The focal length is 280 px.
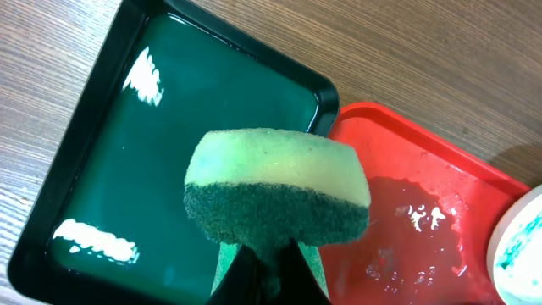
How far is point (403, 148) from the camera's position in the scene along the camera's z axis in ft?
0.943

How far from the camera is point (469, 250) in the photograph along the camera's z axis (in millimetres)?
318

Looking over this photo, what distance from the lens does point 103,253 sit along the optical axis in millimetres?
259

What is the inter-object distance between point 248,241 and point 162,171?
197mm

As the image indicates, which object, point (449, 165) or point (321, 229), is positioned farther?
point (449, 165)

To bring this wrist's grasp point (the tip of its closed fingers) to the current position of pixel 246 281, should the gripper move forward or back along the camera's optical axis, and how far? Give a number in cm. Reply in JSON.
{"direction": "back", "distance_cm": 3.0}

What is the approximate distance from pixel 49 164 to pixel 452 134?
0.401 metres

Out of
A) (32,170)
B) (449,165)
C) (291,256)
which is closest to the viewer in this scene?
(291,256)

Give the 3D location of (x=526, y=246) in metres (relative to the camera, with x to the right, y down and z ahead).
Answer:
(0.296, 0.109, 0.317)

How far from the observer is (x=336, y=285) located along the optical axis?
30.0cm

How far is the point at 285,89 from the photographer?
260mm

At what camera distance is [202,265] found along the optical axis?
0.902ft

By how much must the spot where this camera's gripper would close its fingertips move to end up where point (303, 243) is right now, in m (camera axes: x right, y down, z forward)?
(0.011, -0.005, -0.008)

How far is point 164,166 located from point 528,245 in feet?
1.354

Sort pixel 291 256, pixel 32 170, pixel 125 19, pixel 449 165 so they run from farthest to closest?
1. pixel 449 165
2. pixel 32 170
3. pixel 125 19
4. pixel 291 256

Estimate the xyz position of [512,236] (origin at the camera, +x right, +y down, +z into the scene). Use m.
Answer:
(0.274, 0.095, 0.309)

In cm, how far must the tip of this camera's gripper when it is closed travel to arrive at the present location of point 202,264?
20.8

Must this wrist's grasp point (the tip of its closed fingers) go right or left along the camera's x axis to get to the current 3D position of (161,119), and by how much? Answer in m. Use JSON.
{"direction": "left", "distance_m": 0.099}

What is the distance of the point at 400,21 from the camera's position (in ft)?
0.891

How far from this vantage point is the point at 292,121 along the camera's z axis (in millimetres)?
266

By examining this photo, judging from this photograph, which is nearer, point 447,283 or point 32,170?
point 32,170

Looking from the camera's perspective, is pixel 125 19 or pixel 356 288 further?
pixel 356 288

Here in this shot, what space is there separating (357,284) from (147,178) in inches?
9.78

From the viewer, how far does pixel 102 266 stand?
0.261 metres

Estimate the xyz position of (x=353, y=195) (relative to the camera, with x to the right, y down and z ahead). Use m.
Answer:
(0.026, 0.013, 0.087)

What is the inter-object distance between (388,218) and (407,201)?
2.8 cm

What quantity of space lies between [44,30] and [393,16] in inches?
12.44
